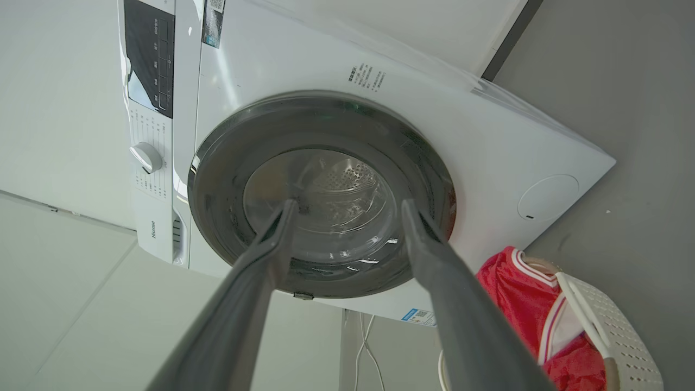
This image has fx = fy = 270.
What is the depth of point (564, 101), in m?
0.630
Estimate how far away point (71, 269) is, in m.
1.346
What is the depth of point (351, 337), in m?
1.424
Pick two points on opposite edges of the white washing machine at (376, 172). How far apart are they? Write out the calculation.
Real size ≈ 82.0 cm
Edges: (128, 110), (556, 218)
Apparent size = √((556 - 128)² + (218 - 110)²) = 441 px
